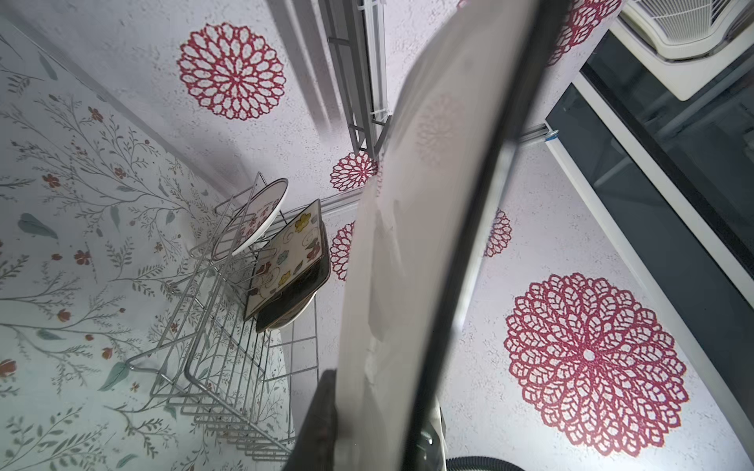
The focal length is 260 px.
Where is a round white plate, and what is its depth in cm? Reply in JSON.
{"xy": [249, 221], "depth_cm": 52.9}
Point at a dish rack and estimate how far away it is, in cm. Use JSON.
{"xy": [224, 378], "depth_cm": 45.3}
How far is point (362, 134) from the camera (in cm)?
51.3
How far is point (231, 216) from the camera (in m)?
0.64
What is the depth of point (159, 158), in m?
0.46
